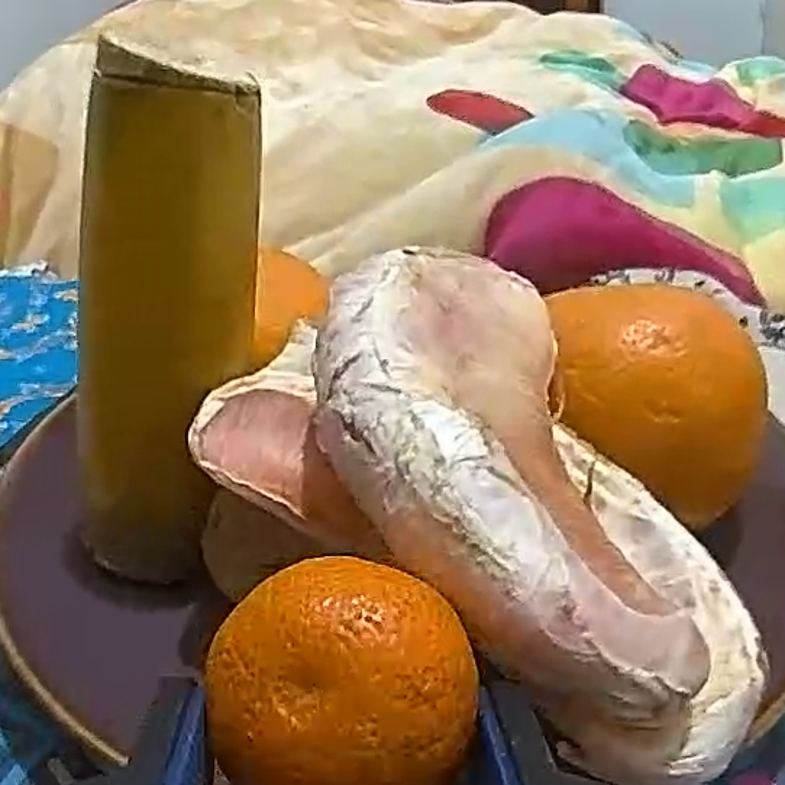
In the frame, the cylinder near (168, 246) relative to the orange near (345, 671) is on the left.
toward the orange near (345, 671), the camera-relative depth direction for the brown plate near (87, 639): closer
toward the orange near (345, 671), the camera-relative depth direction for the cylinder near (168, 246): closer
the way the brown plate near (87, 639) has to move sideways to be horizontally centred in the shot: right.
